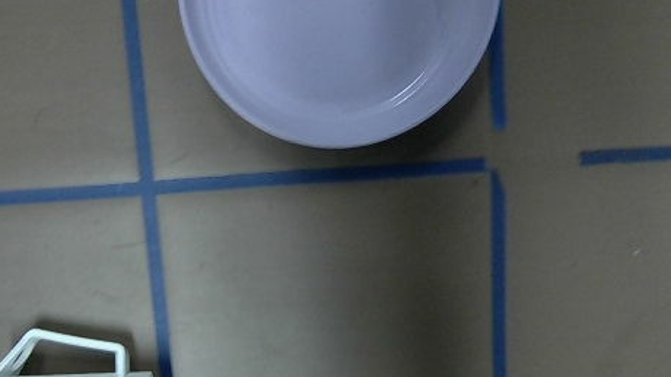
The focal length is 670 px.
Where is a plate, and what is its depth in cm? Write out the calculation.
Position in the image: (337, 19)
Opposite edges: (184, 24), (492, 24)
Apparent size = 492 - 184 = 308 px
Actual size ≈ 19.3 cm
Distance = focal length · actual size / apparent size = 670 · 19.3 / 308 = 42.0 cm
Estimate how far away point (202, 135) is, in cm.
45.5
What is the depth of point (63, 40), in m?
0.443
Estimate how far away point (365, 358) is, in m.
0.485
